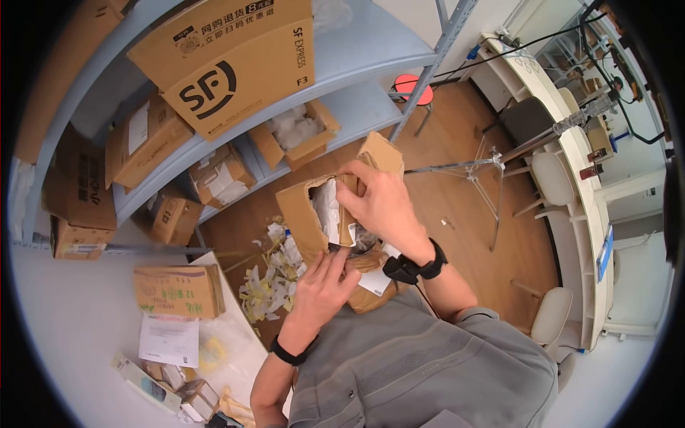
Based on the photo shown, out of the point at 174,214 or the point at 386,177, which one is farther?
the point at 174,214

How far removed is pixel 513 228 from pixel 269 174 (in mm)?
1983

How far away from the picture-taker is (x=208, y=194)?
0.682 metres

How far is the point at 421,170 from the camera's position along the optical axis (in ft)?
5.320

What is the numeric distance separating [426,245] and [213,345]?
84.6 cm

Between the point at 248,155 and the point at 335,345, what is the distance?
0.821 meters

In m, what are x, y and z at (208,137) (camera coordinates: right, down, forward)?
(-0.312, -0.173, 0.411)

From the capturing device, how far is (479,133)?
163.8 cm

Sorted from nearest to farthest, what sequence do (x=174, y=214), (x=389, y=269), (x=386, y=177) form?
(x=386, y=177) < (x=389, y=269) < (x=174, y=214)

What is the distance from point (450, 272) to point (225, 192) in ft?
2.456

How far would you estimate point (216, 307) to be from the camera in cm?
63.8

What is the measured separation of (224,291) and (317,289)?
629mm

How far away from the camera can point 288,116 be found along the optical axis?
75.3cm

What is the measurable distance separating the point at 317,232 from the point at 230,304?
613 millimetres

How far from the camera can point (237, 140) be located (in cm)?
85.9

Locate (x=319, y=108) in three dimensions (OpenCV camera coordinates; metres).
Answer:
(-0.090, -0.378, 0.730)

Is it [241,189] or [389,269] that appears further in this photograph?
[241,189]

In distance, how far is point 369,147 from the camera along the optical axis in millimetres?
397

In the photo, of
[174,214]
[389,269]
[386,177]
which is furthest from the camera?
[174,214]

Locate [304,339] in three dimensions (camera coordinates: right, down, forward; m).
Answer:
(-0.067, 0.211, 0.319)

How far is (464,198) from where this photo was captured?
1545mm

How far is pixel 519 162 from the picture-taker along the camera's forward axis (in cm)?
145.8
